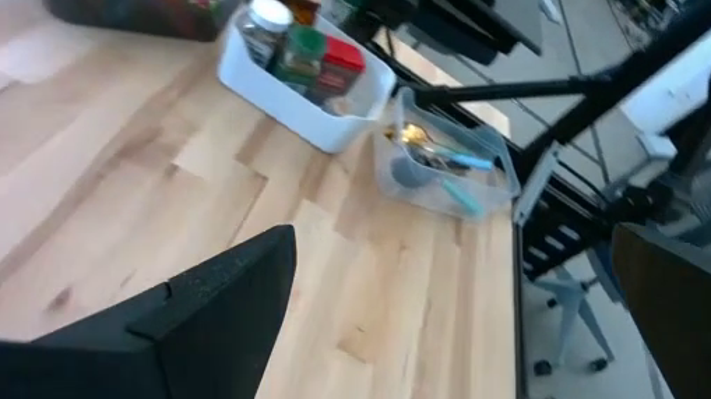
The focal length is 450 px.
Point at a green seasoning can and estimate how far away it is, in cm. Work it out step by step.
Location: (296, 70)
Endpoints: (291, 87), (313, 28)
Size in the image = √((313 - 291)² + (87 - 28)²) = 63 px
Physical size ≈ 7.2 cm
Depth = focal length · physical size / size in the image = 450 · 7.2 / 63 = 51.4 cm
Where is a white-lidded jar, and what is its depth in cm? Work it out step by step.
Location: (266, 17)
Endpoints: (248, 50), (277, 0)
Size in the image = √((277 - 248)² + (50 - 0)²) = 58 px
Physical size ≈ 6.4 cm
Depth = focal length · physical size / size in the image = 450 · 6.4 / 58 = 49.7 cm
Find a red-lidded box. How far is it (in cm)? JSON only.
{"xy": [344, 59], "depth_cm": 56.5}
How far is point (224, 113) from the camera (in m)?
0.515
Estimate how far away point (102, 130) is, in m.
0.419
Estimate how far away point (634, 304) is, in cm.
9.6
